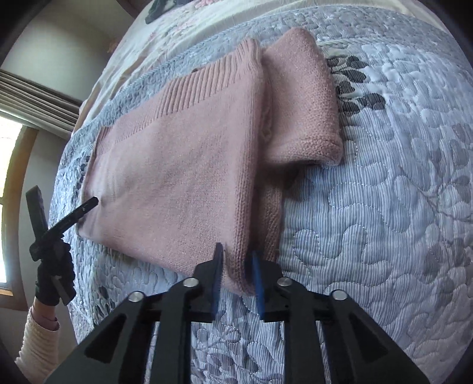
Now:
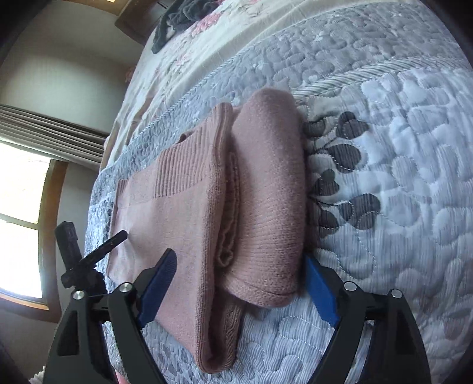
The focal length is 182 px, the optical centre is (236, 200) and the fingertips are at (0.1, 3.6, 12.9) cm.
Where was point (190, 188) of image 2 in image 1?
[216, 93]
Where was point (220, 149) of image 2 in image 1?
[257, 59]
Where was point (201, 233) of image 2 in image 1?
[240, 113]
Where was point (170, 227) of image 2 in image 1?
[183, 134]
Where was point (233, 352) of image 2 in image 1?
[275, 253]
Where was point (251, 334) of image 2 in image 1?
[298, 219]
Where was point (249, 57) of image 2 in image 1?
[266, 21]
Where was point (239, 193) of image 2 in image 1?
[272, 92]
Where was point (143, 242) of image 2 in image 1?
[136, 167]
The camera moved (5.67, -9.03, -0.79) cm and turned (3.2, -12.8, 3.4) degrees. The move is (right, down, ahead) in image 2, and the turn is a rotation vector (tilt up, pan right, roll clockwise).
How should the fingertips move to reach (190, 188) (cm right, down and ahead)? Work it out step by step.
In image 1: (216, 93)
Lens distortion: too large to triangulate
Depth by eye ≈ 19.1 cm
Right of the camera ≈ -5.0 cm
Down from the camera ≈ -1.4 cm
From the fingertips = (right, down, depth) - fingertips = (-5.0, -1.4, 19.1) - (0.1, 3.6, 12.9) = (-5.1, -5.0, 6.2) cm
Is that point where the fingertips would close? no
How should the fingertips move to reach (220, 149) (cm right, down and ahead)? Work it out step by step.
In image 1: (257, 59)
Lens distortion: too large to triangulate
Depth by eye ≈ 14.7 cm
Right of the camera ≈ -1.4 cm
Down from the camera ≈ -4.3 cm
From the fingertips = (right, down, depth) - fingertips = (-1.4, -4.3, 14.7) - (0.1, 3.6, 12.9) = (-1.5, -7.9, 1.8) cm
Is that point where the fingertips would close? no
